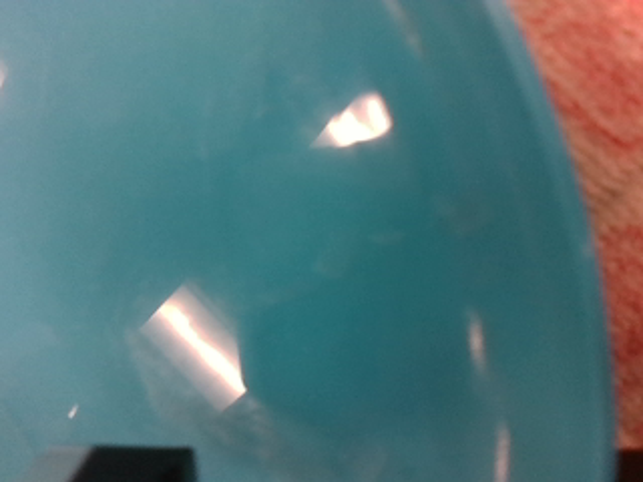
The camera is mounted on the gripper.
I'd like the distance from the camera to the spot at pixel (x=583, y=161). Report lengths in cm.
6.5 centimetres
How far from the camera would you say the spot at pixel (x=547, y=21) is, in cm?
6.3 centimetres
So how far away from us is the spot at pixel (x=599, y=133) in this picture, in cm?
6.4 centimetres
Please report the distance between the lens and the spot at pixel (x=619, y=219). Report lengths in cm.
6.6 centimetres
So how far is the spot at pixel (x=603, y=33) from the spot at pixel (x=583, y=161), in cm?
1.3 centimetres
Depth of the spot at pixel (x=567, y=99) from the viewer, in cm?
6.4 centimetres
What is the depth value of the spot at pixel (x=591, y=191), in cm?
6.6 centimetres
